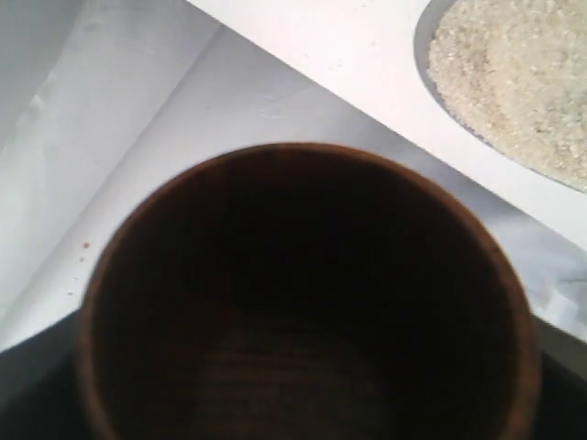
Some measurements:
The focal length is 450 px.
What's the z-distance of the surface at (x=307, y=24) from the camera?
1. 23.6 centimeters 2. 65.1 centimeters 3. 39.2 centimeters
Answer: 3.
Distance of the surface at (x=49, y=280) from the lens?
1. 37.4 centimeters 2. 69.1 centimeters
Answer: 2.
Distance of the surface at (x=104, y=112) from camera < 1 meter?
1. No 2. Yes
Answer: 2.
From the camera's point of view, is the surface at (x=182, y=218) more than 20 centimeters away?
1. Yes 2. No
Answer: 2.
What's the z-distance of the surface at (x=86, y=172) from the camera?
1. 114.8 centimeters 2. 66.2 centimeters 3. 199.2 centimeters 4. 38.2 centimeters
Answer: 2.
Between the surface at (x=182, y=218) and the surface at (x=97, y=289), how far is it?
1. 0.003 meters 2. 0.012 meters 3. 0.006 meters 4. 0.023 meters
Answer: 4.
